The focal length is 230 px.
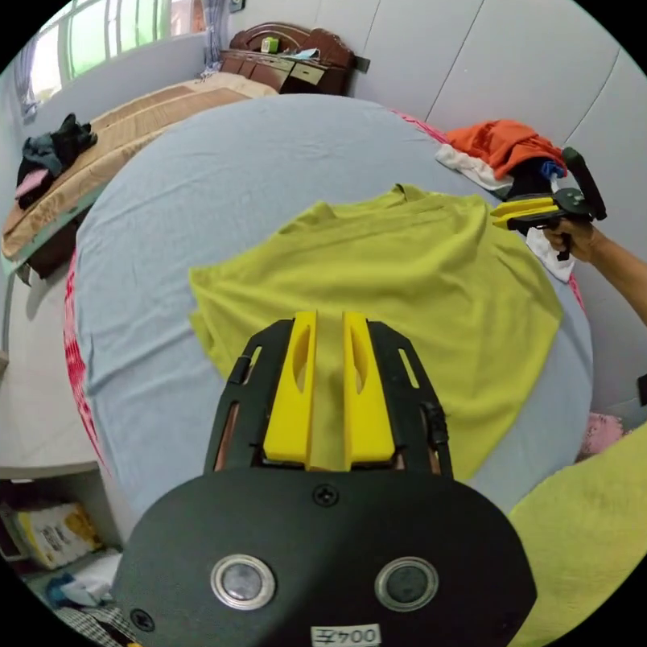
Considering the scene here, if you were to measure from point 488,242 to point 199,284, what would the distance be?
63.8 centimetres

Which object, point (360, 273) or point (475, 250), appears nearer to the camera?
point (360, 273)

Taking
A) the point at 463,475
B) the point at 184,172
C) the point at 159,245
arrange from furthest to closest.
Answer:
the point at 184,172 → the point at 159,245 → the point at 463,475

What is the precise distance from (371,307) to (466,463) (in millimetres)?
287

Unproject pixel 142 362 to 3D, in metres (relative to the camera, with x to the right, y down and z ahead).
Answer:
(-0.252, 0.055, 0.251)

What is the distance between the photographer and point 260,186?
40.3cm

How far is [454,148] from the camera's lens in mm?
654

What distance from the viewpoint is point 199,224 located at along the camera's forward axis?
13.65 inches

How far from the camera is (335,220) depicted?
38.2cm

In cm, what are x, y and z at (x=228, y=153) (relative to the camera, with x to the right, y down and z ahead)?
(-24.1, -42.2, 43.8)

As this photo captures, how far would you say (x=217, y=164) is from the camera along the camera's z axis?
0.417m

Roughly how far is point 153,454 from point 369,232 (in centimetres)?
48.7

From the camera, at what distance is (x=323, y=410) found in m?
0.262

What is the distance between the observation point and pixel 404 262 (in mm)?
380

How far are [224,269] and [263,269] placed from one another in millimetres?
59

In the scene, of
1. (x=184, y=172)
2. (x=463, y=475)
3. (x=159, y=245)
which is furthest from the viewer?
(x=184, y=172)

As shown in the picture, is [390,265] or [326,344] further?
[390,265]

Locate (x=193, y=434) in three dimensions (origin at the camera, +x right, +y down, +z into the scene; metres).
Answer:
(-0.162, 0.138, 0.235)

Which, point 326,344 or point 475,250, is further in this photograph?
point 475,250

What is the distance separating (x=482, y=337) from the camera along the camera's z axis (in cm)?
34.9

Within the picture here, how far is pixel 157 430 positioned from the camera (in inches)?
8.91

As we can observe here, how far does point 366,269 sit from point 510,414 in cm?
37.2

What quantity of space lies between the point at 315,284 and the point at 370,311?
0.090 meters
